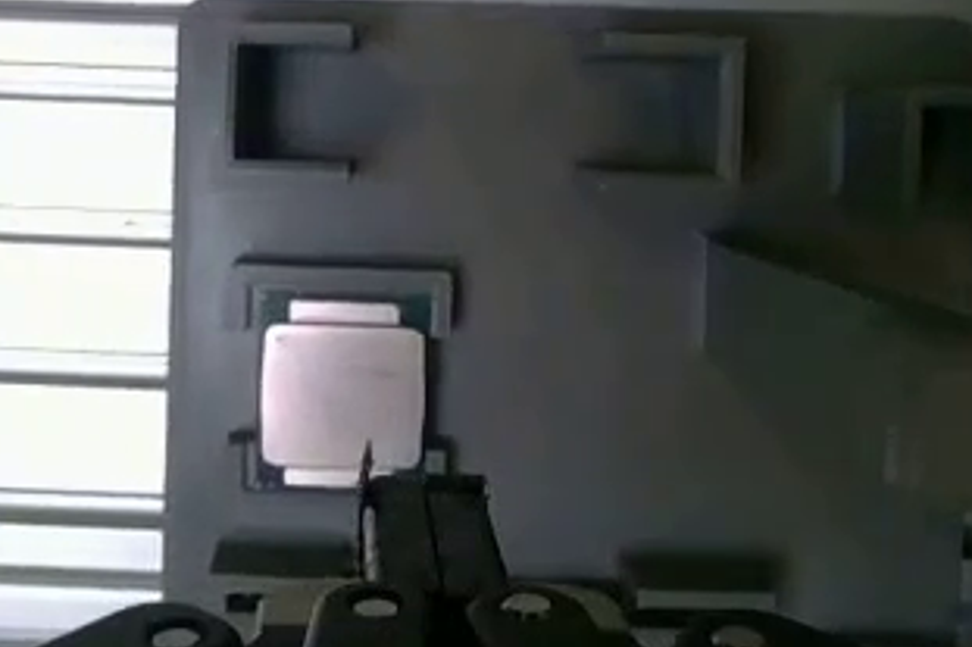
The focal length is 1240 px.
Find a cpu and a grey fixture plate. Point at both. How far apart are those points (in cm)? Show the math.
Cpu: pixel (348, 395), depth ≈ 32.0 cm
Grey fixture plate: pixel (576, 320), depth ≈ 33.4 cm
Gap across the image ≈ 6.4 cm
Depth gap = 33.4 - 32.0 = 1.4 cm
Straight-line distance = √(gap across the image² + depth gap²) = √(6.4² + 1.4²) = 6.6 cm
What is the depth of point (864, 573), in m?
0.337
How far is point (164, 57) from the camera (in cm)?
33.9
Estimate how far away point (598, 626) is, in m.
0.113
